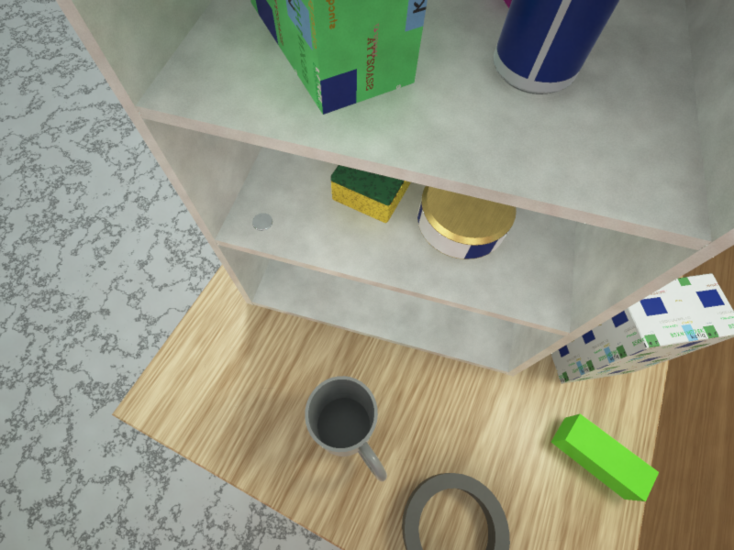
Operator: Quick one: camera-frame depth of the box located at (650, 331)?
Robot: Approx. 35.8 centimetres.
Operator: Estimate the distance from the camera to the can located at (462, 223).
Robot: Approx. 35.5 centimetres.
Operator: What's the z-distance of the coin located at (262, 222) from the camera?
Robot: Approx. 38.8 centimetres.
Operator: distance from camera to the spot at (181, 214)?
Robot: Approx. 151.6 centimetres.
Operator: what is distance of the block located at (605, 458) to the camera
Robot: Approx. 42.8 centimetres.
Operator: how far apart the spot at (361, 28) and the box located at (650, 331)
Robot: Approx. 34.0 centimetres.
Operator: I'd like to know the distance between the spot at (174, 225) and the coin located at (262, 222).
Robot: Approx. 126.6 centimetres.
